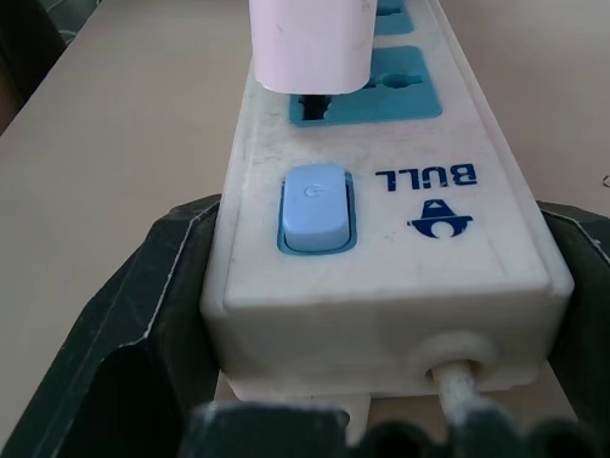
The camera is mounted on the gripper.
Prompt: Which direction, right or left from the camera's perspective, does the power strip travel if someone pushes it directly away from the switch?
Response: right

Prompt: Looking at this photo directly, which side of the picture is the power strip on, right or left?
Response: right

